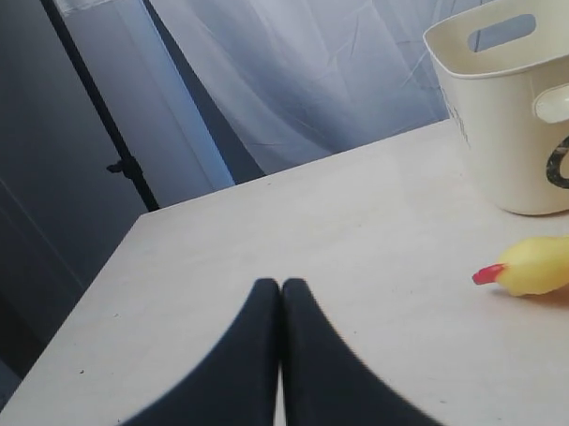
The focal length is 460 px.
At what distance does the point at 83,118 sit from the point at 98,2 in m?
0.284

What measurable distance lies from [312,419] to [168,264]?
565 millimetres

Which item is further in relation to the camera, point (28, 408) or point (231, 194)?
point (231, 194)

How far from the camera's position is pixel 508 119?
364 mm

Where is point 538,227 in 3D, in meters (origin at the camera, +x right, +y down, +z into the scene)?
(0.218, 0.012, 0.406)

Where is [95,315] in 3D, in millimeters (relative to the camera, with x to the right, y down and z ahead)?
(-229, 123, 566)

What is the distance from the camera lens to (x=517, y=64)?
1.847ft

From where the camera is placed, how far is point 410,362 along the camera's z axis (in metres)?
0.341

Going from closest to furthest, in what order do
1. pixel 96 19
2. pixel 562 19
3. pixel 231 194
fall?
1. pixel 562 19
2. pixel 231 194
3. pixel 96 19

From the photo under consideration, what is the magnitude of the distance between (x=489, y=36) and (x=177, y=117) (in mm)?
631

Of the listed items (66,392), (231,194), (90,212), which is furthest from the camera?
(90,212)

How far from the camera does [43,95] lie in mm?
1000

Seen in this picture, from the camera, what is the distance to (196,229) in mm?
658

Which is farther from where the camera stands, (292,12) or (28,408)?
(292,12)

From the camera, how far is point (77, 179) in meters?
1.112

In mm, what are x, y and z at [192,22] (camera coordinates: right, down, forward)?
(-166, -345, 818)

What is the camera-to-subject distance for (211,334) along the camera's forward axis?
1.475ft

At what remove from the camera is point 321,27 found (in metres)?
0.761

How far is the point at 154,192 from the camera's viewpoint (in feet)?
3.756

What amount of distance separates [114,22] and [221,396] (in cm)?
94.7

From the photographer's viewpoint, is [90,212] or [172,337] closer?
[172,337]

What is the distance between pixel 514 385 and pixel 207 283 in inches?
12.86
